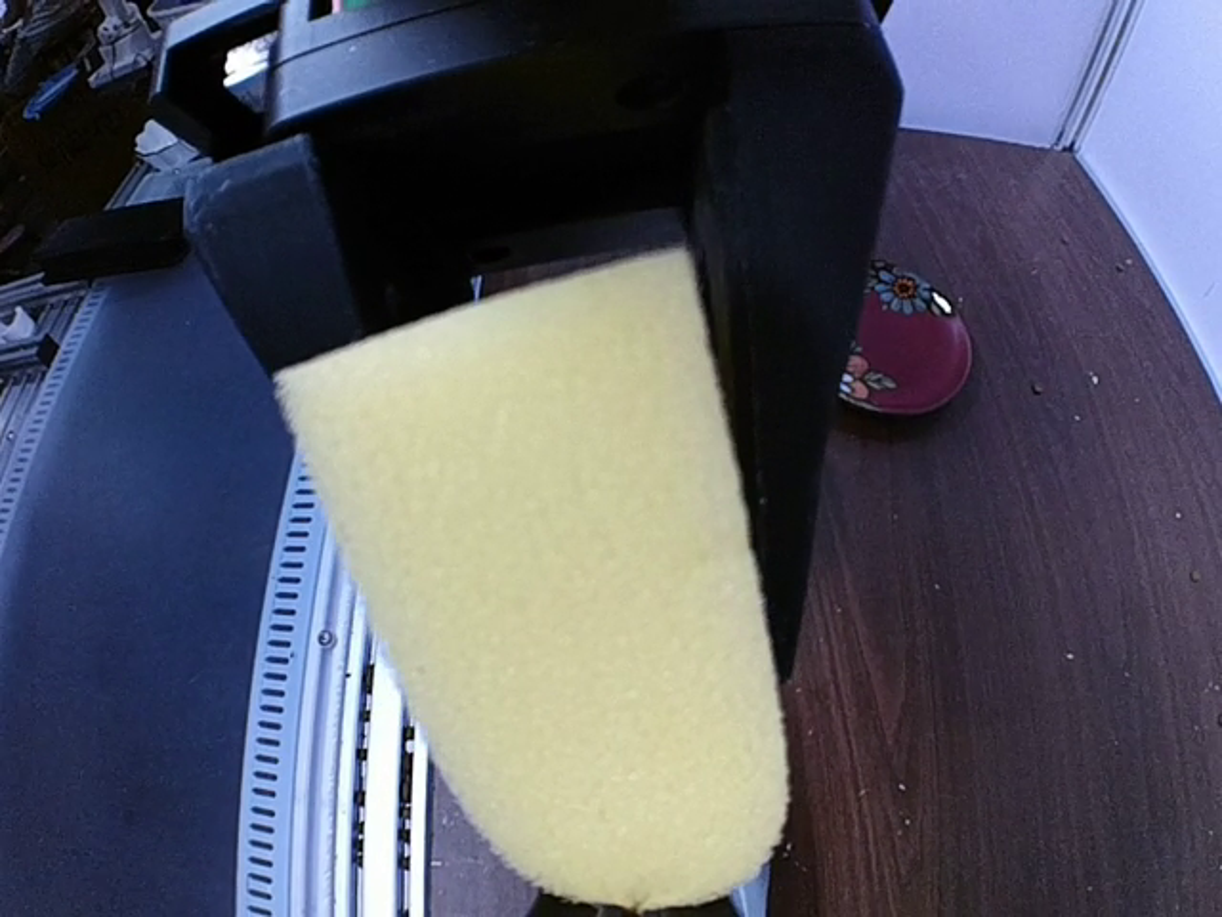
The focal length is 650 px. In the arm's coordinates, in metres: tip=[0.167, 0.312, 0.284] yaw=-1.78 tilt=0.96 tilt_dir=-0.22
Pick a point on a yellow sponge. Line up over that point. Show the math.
Yellow sponge: at (520, 453)
Where the gripper would land: (631, 801)
Gap right in the image ≈ -0.008 m
Gap up in the image ≈ 0.022 m
Image right, in the arm's axes = (cos(yaw), sin(yaw)) = (cos(-1.78), sin(-1.78)) = (-0.208, -0.978)
Image up, in the arm's axes = (-sin(yaw), cos(yaw)) = (0.978, -0.208)
Move = gap right * image right + gap up * image up = -0.008 * (-0.208, -0.978) + 0.022 * (0.978, -0.208) = (0.023, 0.003) m
Goal = tip + move = (0.167, 0.312) + (0.023, 0.003) = (0.190, 0.315) m
Distance to move = sqrt(0.023^2 + 0.003^2) = 0.023 m
Lined up to begin with (within 0.02 m)? 0.023 >= 0.02, so no
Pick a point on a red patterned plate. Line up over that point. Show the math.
Red patterned plate: at (909, 363)
Where the gripper would land: (631, 801)
Gap right in the image ≈ 0.221 m
Gap up in the image ≈ 0.293 m
Image right, in the arm's axes = (cos(yaw), sin(yaw)) = (cos(-1.78), sin(-1.78)) = (-0.208, -0.978)
Image up, in the arm's axes = (-sin(yaw), cos(yaw)) = (0.978, -0.208)
Move = gap right * image right + gap up * image up = 0.221 * (-0.208, -0.978) + 0.293 * (0.978, -0.208) = (0.241, -0.277) m
Goal = tip + move = (0.167, 0.312) + (0.241, -0.277) = (0.408, 0.035) m
Distance to move = sqrt(0.241^2 + (-0.277)^2) = 0.367 m
Lined up to begin with (within 0.02 m)? 0.367 >= 0.02, so no
